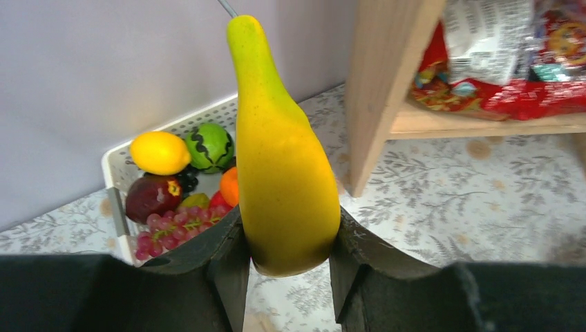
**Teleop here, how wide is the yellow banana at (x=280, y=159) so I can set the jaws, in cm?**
2.5 cm or so.

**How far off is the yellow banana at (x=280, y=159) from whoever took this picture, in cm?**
Looks like 8.6 cm.

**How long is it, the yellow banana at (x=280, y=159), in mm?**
87 mm.

